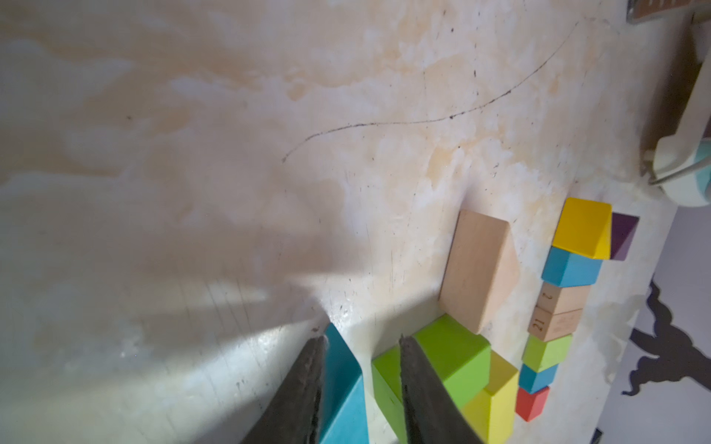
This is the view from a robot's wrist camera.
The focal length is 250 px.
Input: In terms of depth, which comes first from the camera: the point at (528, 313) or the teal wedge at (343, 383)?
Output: teal wedge at (343, 383)
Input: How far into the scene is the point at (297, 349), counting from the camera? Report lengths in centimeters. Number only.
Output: 11.0
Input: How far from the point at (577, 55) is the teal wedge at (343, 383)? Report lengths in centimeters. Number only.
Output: 24.5
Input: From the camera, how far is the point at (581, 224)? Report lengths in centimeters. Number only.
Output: 20.3
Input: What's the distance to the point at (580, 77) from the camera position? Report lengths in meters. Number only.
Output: 0.183
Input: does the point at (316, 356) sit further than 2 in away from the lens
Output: Yes
